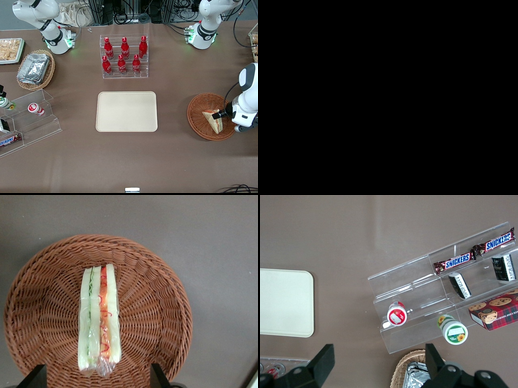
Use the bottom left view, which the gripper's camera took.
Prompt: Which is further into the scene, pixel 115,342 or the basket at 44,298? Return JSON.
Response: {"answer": "basket at 44,298"}

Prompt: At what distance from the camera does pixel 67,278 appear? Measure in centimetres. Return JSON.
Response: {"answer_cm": 30}

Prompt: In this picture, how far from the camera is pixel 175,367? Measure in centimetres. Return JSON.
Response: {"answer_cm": 29}

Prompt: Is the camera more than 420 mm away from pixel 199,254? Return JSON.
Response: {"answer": false}

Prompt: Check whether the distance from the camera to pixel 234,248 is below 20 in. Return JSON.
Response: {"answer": true}

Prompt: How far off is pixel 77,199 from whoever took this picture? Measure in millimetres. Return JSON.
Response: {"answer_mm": 290}

